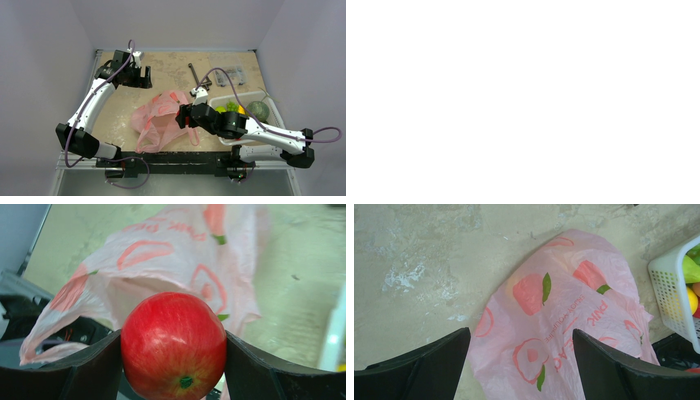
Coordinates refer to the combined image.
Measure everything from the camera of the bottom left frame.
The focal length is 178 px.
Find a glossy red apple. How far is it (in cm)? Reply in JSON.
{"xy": [173, 345], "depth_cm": 9.6}
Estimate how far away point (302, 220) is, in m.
0.328
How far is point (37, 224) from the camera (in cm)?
56.3
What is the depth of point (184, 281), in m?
0.211
